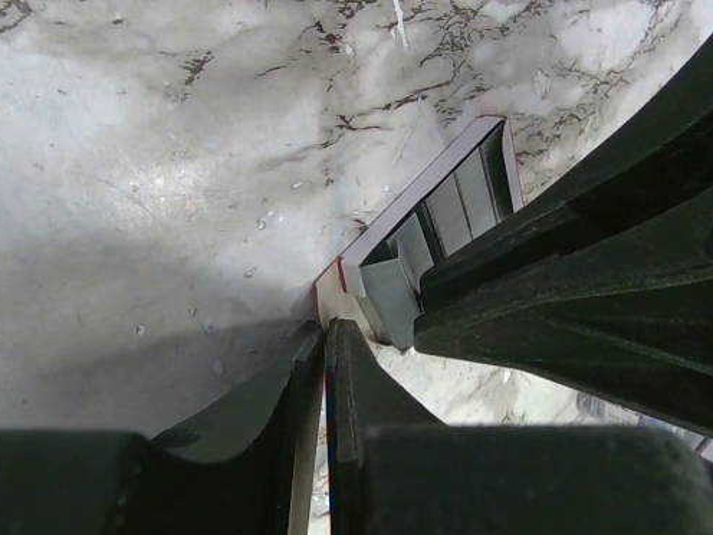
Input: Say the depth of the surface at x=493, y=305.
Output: I'd say 12.8 cm.
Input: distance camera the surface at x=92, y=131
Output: 9.7 cm from the camera.
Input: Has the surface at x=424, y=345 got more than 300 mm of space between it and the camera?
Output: No.
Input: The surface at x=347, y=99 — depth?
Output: The camera is 13.5 cm from the surface at x=347, y=99.
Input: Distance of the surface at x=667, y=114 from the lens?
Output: Around 11.2 cm.
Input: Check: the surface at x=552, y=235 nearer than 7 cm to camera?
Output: No.
